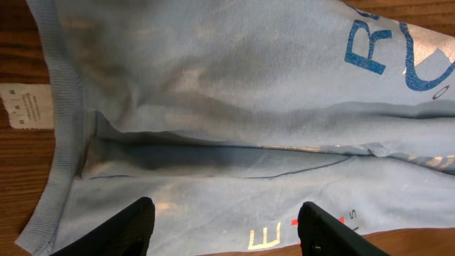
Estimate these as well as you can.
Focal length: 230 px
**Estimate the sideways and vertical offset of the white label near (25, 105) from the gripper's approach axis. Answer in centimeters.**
Left: 11.2 centimeters, up: 2.8 centimeters

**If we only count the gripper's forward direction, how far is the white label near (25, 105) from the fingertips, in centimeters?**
4.8 centimeters

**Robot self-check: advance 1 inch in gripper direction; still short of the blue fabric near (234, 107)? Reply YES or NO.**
YES

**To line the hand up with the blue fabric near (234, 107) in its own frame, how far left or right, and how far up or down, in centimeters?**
Right: 0.5 centimeters, up: 2.2 centimeters

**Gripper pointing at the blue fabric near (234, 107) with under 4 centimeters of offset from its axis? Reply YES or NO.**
YES

